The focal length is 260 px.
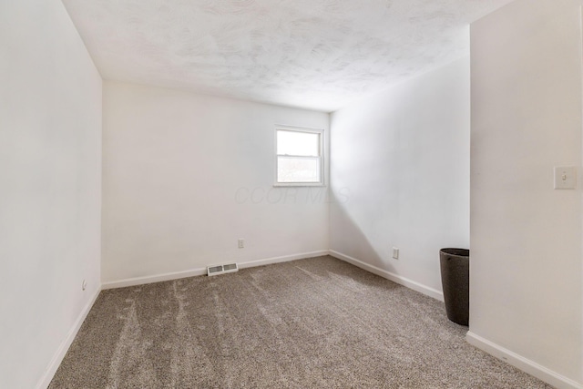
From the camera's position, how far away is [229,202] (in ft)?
11.8

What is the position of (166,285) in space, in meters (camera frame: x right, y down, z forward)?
(-1.46, 1.06, 3.02)

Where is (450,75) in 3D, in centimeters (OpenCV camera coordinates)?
(153, -115, 249)

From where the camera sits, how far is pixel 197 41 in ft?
6.93

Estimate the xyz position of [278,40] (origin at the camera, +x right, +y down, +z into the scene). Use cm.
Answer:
(-11, -126, 212)

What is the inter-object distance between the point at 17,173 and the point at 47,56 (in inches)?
30.3

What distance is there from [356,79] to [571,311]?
2580 mm

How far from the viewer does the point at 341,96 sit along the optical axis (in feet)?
11.4

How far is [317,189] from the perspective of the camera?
4.25 m

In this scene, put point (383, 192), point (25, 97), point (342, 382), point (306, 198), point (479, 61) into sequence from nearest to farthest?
point (25, 97)
point (342, 382)
point (479, 61)
point (383, 192)
point (306, 198)

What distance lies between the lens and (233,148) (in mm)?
3590

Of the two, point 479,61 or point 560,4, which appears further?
point 479,61

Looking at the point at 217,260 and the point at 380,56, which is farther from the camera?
the point at 217,260

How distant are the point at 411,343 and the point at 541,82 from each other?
189 centimetres

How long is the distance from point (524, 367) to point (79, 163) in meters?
3.47

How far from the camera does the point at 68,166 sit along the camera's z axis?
6.09ft

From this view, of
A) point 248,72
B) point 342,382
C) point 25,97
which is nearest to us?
point 25,97

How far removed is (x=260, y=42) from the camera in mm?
2141

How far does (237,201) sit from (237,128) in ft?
3.33

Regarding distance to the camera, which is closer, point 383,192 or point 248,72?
point 248,72

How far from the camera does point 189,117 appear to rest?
130 inches

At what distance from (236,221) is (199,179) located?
0.76m

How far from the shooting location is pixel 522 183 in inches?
64.2
